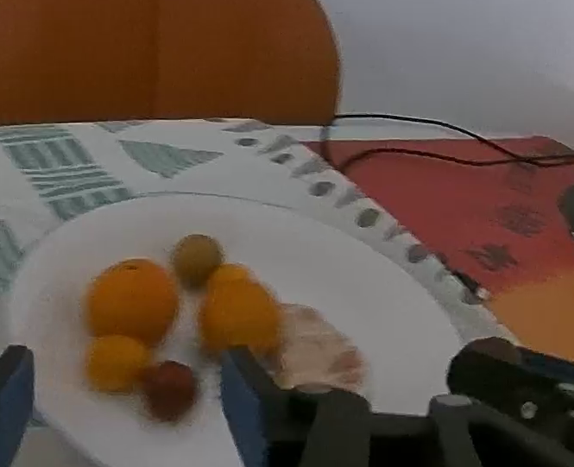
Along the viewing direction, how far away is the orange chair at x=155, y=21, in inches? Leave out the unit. 29.1
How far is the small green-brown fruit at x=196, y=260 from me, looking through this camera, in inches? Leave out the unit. 12.5
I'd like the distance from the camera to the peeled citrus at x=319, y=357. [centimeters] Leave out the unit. 28.6
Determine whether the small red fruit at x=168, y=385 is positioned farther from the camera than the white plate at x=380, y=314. no
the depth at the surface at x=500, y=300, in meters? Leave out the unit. 0.423
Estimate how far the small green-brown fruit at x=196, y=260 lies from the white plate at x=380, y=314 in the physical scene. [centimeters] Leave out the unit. 9.6
